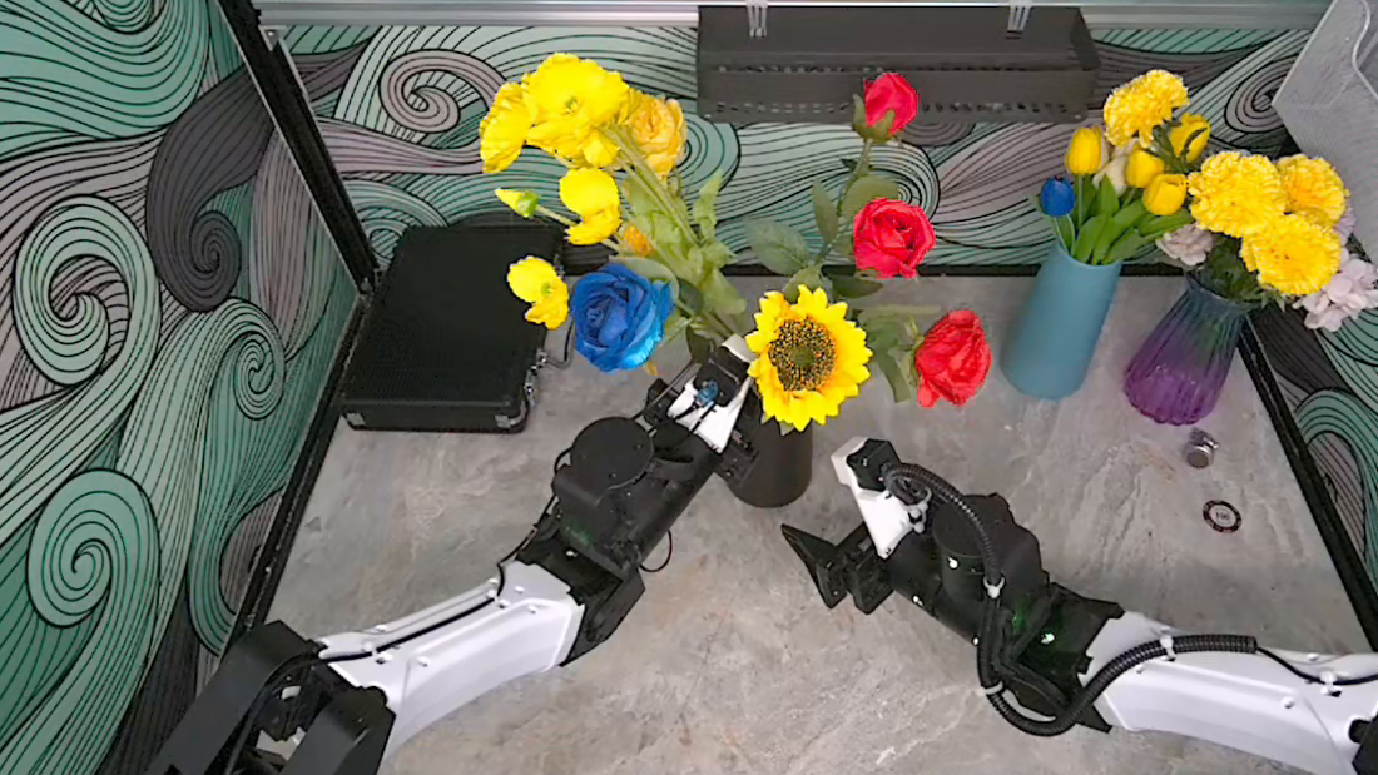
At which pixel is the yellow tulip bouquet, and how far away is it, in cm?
(1100, 208), 89.1 cm
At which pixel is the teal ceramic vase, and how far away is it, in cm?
(1056, 336), 104.1 cm
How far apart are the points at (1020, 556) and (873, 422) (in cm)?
47.0
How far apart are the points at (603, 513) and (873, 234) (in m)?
0.264
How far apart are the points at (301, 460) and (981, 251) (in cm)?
91.9
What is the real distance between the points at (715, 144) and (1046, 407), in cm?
51.6
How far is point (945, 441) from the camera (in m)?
1.064
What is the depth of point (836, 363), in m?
0.642
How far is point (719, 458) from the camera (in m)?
0.722
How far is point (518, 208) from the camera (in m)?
0.592
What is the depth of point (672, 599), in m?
0.938
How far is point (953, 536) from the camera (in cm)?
63.4
